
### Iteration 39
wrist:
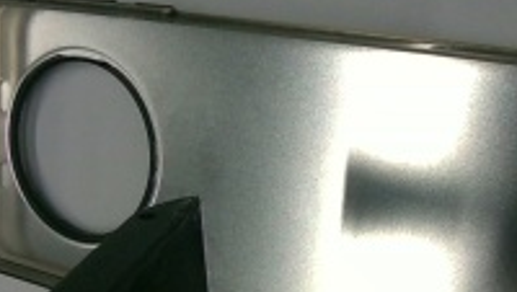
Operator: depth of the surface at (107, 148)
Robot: Approximately 17.3 cm.
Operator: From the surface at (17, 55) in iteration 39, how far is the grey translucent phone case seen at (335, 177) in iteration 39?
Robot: Straight line: 11.2 cm.
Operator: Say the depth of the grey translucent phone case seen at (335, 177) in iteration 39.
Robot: Looks like 13.3 cm.

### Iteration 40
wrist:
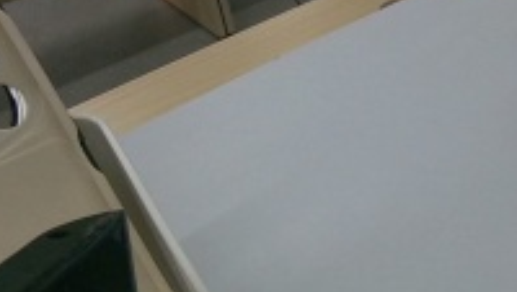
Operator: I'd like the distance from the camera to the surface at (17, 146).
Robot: About 24.9 cm.
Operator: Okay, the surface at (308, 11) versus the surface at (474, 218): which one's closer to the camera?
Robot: The surface at (474, 218), by the look of it.
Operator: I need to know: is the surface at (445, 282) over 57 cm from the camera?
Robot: No
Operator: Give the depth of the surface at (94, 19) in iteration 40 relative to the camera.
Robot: Looks like 222.3 cm.
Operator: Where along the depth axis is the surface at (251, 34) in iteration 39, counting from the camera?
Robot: Estimated at 14.2 cm.
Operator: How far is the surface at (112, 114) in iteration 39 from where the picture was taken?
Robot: Around 17.1 cm.
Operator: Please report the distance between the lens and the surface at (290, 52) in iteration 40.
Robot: About 46.1 cm.
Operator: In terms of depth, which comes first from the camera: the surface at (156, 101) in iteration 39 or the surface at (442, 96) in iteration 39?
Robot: The surface at (442, 96) in iteration 39 is in front.
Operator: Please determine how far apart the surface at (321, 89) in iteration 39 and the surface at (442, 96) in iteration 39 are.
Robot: Around 2.9 cm.
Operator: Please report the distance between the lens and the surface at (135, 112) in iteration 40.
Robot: Depth: 47.8 cm.
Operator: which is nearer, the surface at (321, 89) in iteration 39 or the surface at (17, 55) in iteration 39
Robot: The surface at (321, 89) in iteration 39 is in front.
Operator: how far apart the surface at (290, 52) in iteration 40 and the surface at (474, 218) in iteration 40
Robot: About 22.4 cm apart.
